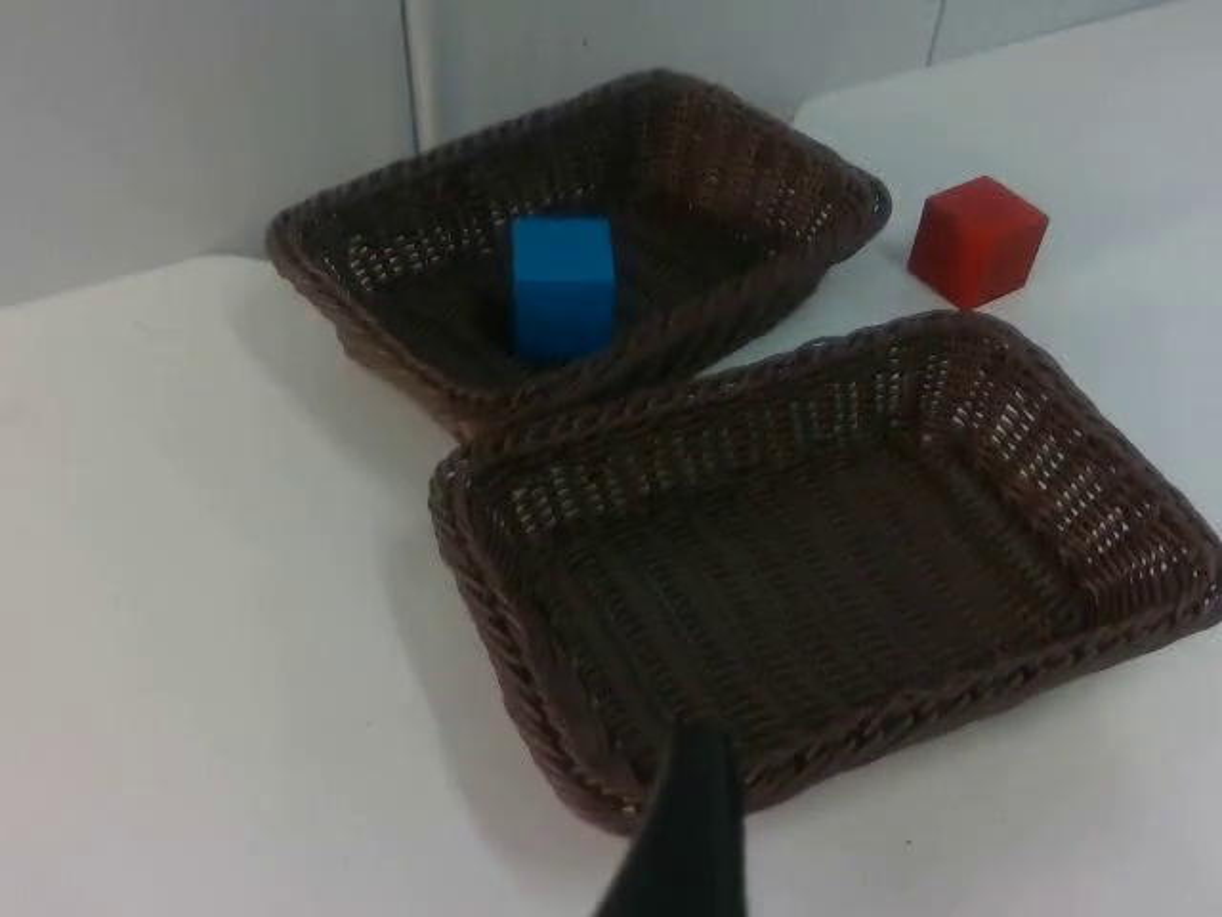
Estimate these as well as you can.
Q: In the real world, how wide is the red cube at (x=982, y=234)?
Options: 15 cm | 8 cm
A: 8 cm
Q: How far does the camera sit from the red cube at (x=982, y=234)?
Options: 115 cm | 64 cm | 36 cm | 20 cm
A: 64 cm
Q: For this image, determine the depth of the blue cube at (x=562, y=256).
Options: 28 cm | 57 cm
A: 57 cm
